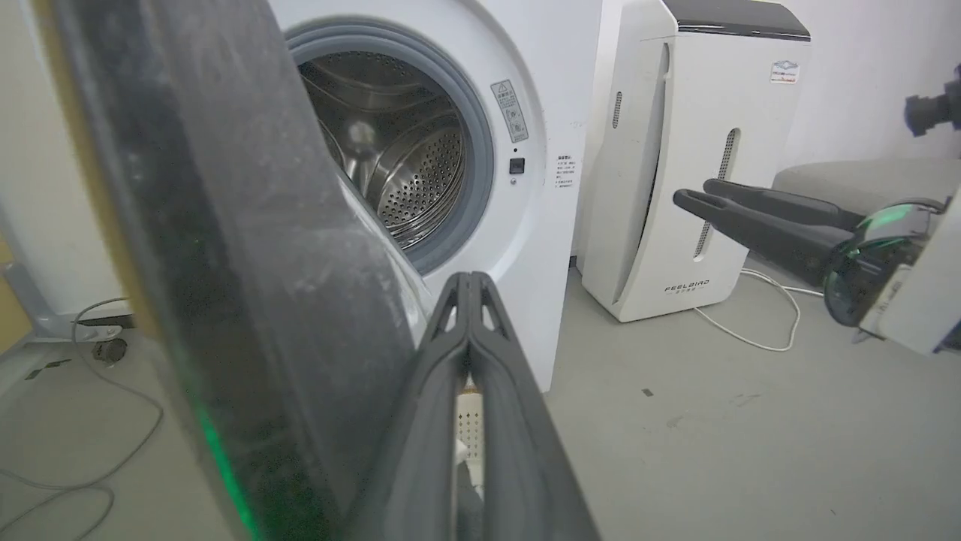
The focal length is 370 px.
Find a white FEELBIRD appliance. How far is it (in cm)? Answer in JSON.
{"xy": [691, 149], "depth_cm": 75.9}
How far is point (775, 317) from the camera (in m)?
0.998
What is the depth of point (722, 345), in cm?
90.6
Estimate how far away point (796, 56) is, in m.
0.711
